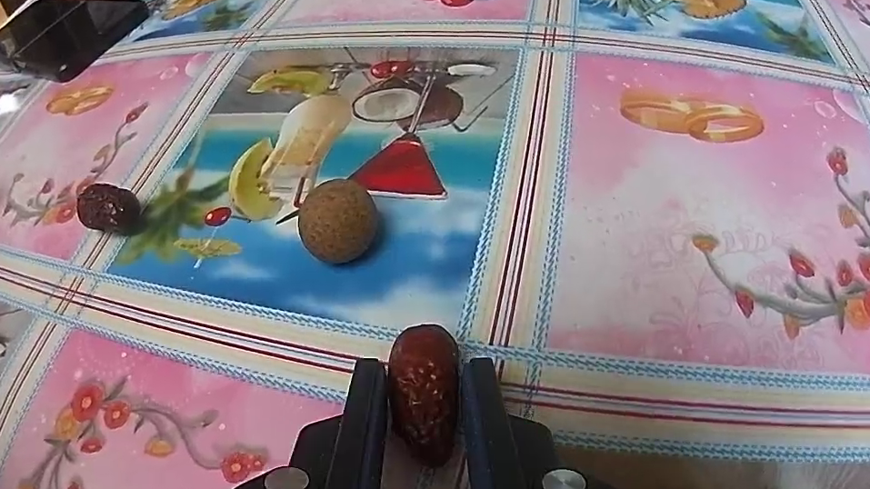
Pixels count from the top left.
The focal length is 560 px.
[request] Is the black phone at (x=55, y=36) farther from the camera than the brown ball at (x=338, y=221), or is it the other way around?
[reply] the black phone
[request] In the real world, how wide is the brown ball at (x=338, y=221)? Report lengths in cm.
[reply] 2.3 cm
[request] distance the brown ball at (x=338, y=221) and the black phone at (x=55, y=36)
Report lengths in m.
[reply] 0.290 m
